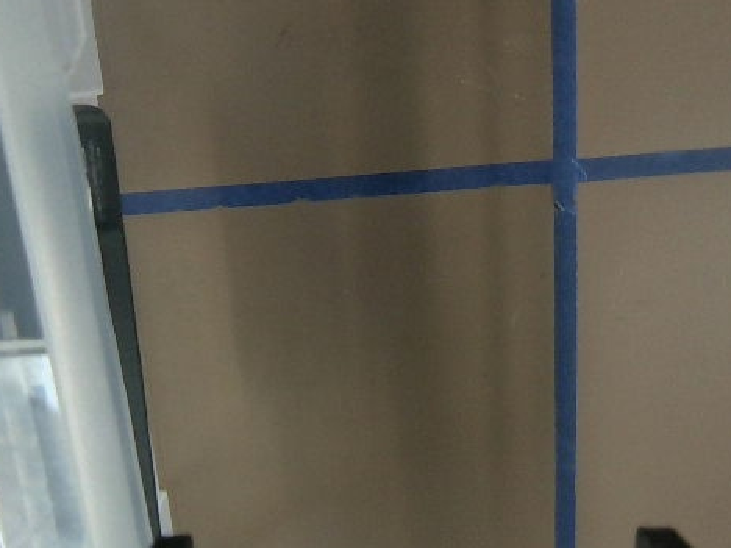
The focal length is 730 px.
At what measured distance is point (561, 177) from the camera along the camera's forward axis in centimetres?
31.3

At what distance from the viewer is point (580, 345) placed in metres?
0.332

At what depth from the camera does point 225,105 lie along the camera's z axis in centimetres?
31.3

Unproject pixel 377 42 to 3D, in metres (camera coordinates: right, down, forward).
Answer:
(0.005, -0.096, 0.304)

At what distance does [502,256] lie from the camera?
1.062 ft

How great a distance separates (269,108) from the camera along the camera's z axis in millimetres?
312

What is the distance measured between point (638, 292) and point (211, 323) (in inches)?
7.64

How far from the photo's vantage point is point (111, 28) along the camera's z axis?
30.7 cm

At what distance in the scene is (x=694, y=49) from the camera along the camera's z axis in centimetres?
29.8

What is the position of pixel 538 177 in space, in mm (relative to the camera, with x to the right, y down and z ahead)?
(74, -42, 314)

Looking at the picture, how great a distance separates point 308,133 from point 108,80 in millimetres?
89

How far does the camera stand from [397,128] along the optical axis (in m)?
0.312

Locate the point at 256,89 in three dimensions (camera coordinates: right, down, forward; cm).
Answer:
(-4.6, -7.9, 31.1)

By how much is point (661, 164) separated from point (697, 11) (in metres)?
0.061

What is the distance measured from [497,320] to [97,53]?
210mm

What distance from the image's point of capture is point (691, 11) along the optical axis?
0.965ft

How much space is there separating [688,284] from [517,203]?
84mm

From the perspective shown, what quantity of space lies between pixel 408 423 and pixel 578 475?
0.086 metres
